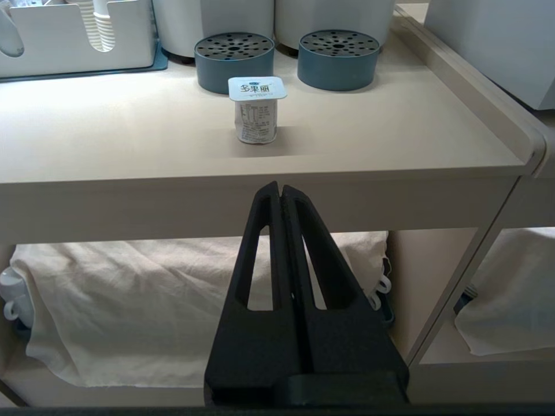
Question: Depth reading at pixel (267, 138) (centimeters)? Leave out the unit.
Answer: 44.8

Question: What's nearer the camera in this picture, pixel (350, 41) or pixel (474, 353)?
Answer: pixel (350, 41)

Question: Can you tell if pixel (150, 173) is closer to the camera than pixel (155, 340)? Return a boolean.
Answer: True

